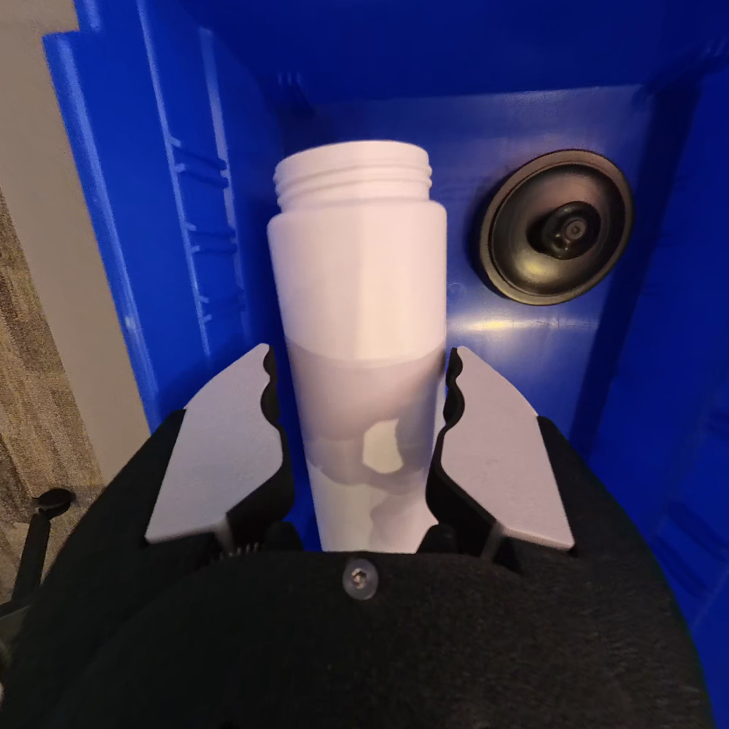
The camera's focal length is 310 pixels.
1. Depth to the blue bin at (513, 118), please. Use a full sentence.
Relative to the camera, the blue bin at (513, 118) sits at a depth of 0.139 m.
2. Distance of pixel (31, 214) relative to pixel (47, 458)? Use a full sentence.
The distance separating pixel (47, 458) and pixel (31, 214) is roughly 1.672 m.
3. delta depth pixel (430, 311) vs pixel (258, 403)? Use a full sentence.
The camera's distance to pixel (430, 311) is greater than its distance to pixel (258, 403) by 0.022 m.
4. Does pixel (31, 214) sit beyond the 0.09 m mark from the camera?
Yes
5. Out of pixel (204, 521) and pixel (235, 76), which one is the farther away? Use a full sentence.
For pixel (204, 521) versus pixel (235, 76), the deeper object is pixel (235, 76).
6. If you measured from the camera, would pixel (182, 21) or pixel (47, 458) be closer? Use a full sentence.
Between pixel (182, 21) and pixel (47, 458), the lens is nearest to pixel (182, 21).
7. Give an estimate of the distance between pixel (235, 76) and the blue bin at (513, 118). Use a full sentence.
Pixel (235, 76) and the blue bin at (513, 118) sit about 0.118 m from each other.
